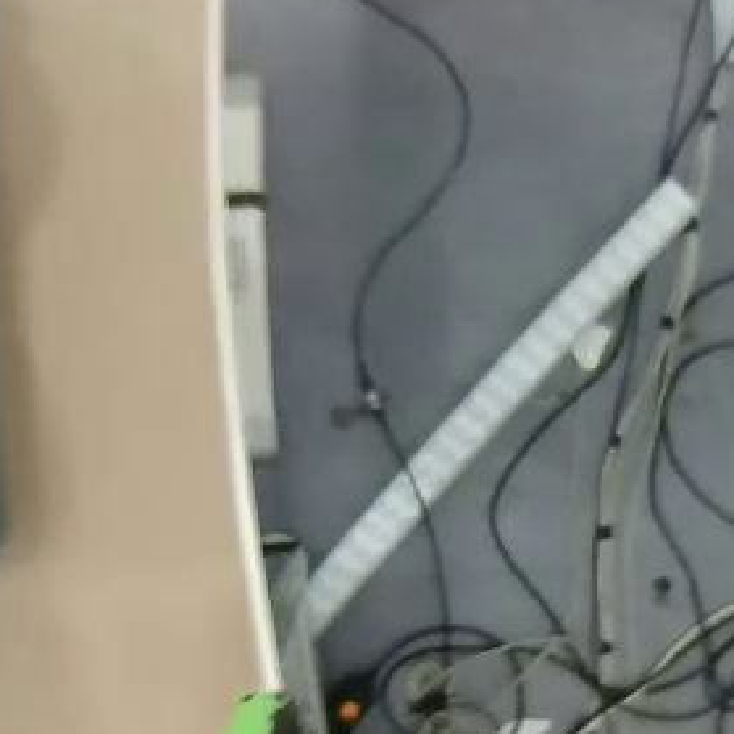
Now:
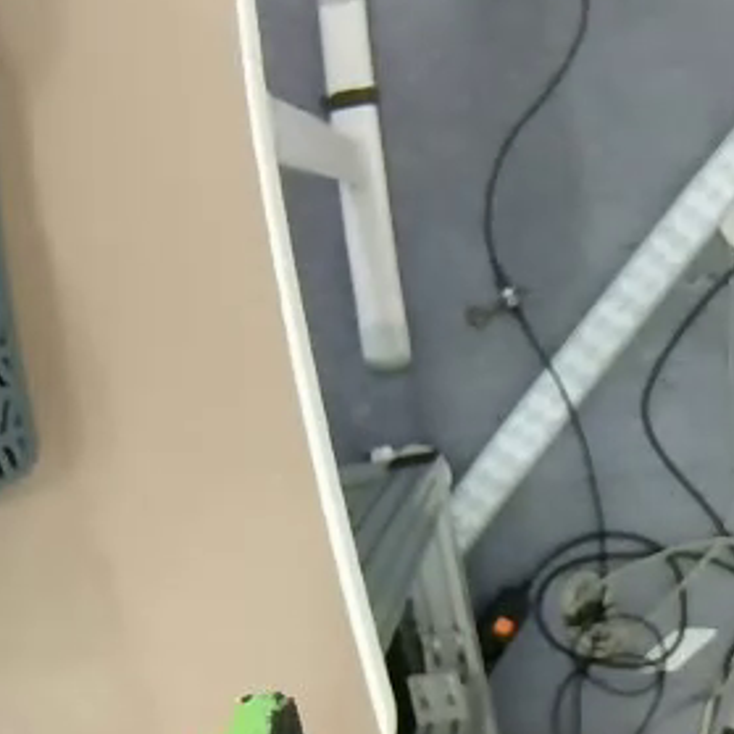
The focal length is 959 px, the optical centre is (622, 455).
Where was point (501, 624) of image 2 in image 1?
[348, 708]
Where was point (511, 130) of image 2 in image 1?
[386, 244]
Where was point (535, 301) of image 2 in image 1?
[397, 406]
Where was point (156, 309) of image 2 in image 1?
[125, 421]
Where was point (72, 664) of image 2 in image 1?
[22, 714]
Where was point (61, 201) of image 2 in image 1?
[48, 320]
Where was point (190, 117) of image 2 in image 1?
[166, 264]
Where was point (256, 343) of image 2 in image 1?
[208, 458]
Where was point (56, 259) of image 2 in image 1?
[40, 368]
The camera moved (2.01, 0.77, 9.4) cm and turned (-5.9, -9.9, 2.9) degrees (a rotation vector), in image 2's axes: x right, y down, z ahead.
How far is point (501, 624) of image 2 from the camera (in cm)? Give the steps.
Same point in image 1: (348, 708)
Lens distortion: too large to triangulate
Depth ≈ 127.4 cm
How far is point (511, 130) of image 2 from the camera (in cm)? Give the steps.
Same point in image 1: (386, 244)
Lens distortion: too large to triangulate
Depth ≈ 117.0 cm
